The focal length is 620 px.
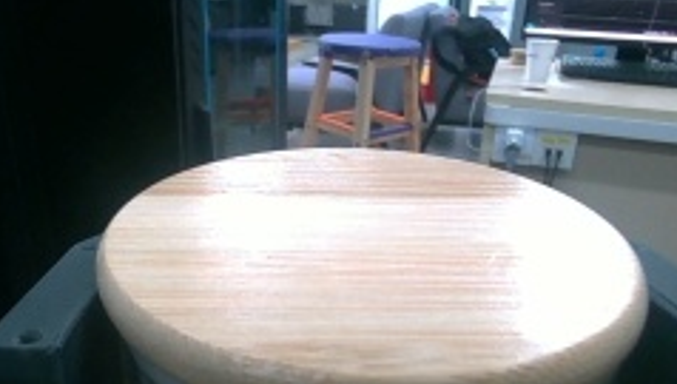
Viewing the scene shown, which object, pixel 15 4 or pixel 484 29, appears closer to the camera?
pixel 15 4

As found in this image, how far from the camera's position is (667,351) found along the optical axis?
3.02 inches

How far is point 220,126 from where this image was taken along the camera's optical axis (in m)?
1.499

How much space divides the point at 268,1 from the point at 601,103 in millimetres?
863

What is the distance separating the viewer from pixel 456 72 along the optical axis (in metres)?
3.179

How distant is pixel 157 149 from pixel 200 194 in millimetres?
1228

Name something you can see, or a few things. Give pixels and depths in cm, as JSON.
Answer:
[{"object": "round wooden lid", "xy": [368, 271], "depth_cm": 7.2}]

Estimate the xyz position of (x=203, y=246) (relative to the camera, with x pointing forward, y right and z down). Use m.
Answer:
(0.076, -0.017, 0.007)

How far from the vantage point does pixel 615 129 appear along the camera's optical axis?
1299 mm

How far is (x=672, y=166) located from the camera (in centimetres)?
130.2

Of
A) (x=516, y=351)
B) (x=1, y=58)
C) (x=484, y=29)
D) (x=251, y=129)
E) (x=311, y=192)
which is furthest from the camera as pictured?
(x=484, y=29)

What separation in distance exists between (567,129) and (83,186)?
1.040m

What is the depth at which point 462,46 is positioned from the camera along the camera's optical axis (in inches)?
125.04

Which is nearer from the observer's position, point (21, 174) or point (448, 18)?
point (21, 174)

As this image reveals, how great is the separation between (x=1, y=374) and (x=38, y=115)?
1.372m

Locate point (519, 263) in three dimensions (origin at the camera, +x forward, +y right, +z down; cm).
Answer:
(7.6, 2.2, 0.9)

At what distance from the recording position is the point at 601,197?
1.361 meters

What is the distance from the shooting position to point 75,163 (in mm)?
1312
